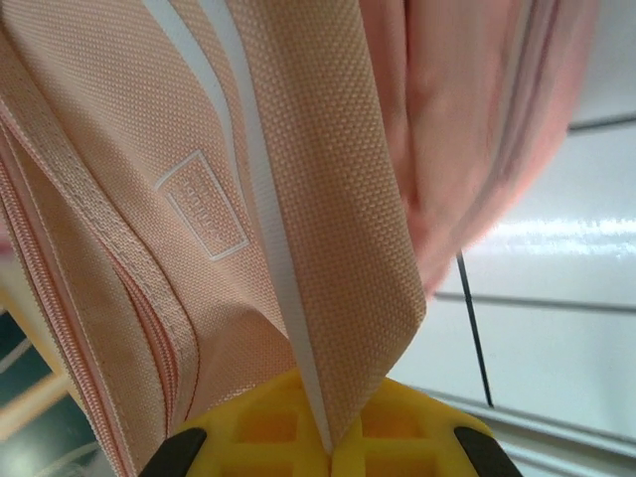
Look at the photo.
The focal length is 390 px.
Taking 0.1 metres as the threshold, is the surface at (390,276) beyond it from the camera?
no
Estimate the distance that separates the surface at (532,283) and the surface at (611,113). Round it.
0.10 metres
Estimate the distance that separates the surface at (522,322) and the surface at (390,276). Round it.
0.21 metres
Let me check the distance from the surface at (327,46) to the surface at (258,29). Round it.
0.01 metres
Range to the surface at (327,46)? Round it.
0.06 metres
How far is the surface at (532,283) from where the picture was taken? Round it.
0.22 metres
How far is the surface at (522,322) from where the picture was taken? Round it.
0.24 metres
